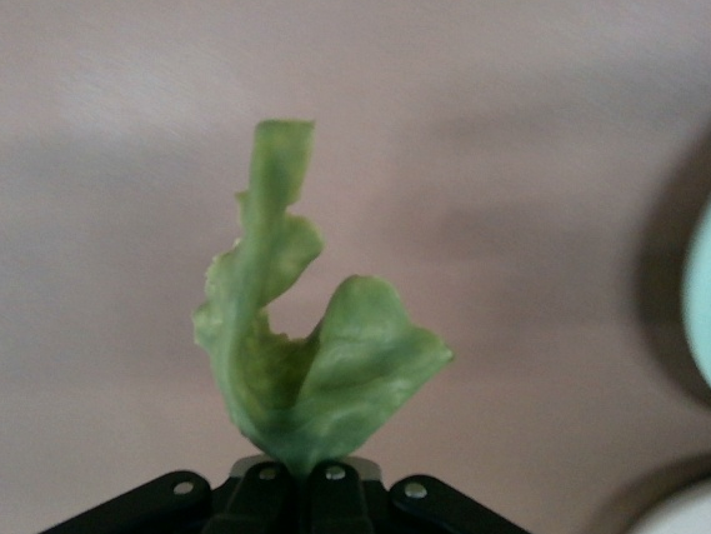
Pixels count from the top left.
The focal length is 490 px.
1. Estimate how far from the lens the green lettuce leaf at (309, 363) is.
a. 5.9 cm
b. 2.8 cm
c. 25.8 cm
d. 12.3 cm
d
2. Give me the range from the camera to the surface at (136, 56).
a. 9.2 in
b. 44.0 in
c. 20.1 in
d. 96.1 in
a
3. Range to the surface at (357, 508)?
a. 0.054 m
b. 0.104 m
b
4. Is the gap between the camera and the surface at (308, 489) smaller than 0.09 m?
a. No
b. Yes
a
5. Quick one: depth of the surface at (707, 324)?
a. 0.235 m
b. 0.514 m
a
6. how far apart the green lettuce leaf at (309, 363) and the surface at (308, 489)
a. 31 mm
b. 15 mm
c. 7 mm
a
